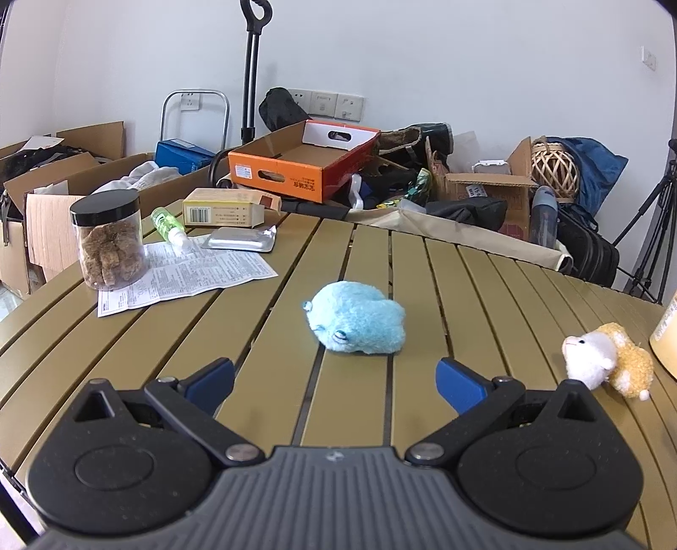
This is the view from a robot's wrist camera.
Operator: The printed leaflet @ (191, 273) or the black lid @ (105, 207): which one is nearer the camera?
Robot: The black lid.
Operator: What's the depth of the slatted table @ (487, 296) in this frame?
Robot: About 38.9 cm.
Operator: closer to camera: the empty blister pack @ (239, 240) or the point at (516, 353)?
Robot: The point at (516, 353).
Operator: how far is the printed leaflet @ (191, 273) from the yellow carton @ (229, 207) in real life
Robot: About 14.8 cm.
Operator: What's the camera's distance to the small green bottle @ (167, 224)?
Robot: About 39.4 cm.
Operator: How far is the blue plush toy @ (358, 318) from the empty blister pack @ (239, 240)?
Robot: About 23.2 cm.
